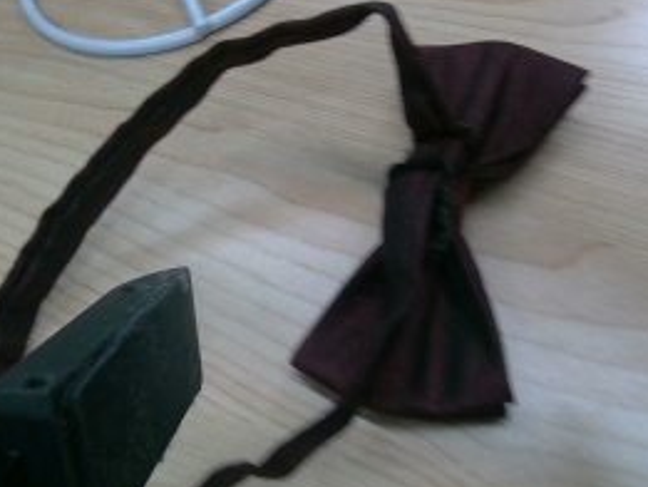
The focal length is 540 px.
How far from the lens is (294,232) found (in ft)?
0.57

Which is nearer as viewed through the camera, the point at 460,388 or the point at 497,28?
the point at 460,388

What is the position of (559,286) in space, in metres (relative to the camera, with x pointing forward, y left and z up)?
(0.147, -0.067, -0.012)

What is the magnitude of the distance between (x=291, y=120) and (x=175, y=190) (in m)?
0.05

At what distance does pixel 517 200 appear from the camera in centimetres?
16.2

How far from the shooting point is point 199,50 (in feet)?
0.73

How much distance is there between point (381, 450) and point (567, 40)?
0.506 ft

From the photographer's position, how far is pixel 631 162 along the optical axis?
15.9 centimetres

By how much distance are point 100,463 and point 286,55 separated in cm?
17.5

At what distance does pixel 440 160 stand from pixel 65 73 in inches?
6.62

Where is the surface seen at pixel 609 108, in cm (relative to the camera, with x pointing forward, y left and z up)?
(17.0, -9.5, 4.5)

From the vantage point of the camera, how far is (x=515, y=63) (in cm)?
16.3

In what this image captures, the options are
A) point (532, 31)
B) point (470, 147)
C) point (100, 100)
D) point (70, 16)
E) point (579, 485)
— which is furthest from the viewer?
point (70, 16)

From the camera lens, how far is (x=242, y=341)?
0.530 feet

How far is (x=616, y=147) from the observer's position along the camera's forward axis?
163mm

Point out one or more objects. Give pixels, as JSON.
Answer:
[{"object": "dark red bow tie", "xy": [433, 247]}]

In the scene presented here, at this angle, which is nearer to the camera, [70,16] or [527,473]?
[527,473]

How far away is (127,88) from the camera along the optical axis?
0.729 feet
